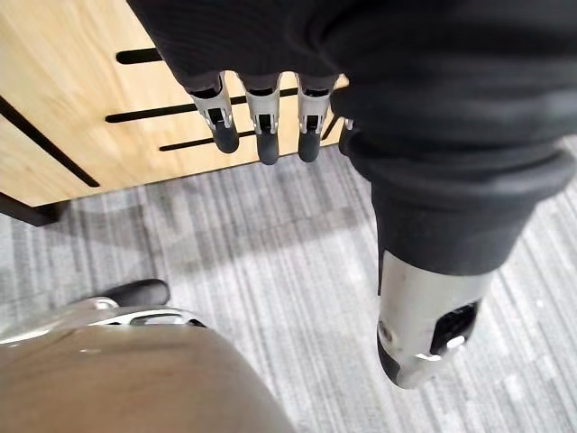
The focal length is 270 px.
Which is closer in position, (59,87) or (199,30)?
(199,30)

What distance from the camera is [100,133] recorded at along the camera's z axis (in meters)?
0.358

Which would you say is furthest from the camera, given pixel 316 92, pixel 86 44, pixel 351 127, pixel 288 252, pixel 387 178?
pixel 288 252

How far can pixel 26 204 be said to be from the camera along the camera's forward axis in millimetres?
459

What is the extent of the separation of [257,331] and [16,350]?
0.431 m

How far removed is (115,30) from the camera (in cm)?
24.3

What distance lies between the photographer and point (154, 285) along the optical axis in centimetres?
54.5

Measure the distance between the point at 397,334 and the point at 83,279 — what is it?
2.040ft

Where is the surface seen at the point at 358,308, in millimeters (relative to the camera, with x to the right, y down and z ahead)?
(144, 196, 632)

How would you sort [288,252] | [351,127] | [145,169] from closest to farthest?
[351,127]
[145,169]
[288,252]

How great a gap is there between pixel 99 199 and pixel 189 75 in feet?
1.979

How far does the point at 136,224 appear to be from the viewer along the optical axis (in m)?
0.574

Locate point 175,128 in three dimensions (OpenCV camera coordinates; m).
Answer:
(-0.179, -0.142, 0.403)

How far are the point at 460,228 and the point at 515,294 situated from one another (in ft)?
2.978

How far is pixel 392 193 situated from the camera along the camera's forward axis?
2.55 inches

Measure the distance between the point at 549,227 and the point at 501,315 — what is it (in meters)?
0.357

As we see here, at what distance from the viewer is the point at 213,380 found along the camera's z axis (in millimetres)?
162

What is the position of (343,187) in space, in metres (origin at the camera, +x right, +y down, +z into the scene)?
(0.124, -0.099, 0.724)

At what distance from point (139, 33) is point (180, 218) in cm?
40.3

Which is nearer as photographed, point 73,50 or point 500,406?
point 73,50

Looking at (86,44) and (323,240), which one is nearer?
(86,44)

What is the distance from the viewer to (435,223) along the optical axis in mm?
63

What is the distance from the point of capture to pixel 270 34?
0.222 ft
